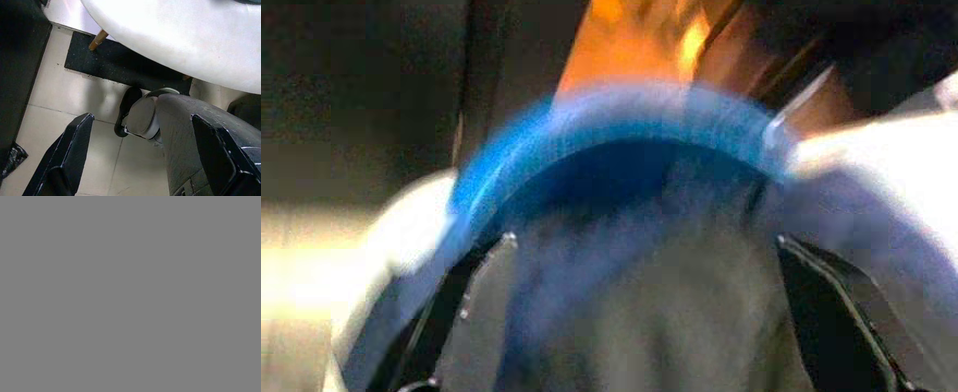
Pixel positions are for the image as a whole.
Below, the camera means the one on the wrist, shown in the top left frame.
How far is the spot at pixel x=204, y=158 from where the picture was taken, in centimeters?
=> Approx. 9.3 centimeters
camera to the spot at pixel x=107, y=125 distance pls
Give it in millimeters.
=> Approx. 643 millimeters
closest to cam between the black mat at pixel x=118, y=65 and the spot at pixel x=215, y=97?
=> The black mat at pixel x=118, y=65
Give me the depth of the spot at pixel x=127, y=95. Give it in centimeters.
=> Approx. 63.0 centimeters
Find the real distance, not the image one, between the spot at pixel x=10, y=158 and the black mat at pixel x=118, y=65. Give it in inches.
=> Approx. 20.2 inches
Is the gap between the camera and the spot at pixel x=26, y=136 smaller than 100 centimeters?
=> Yes
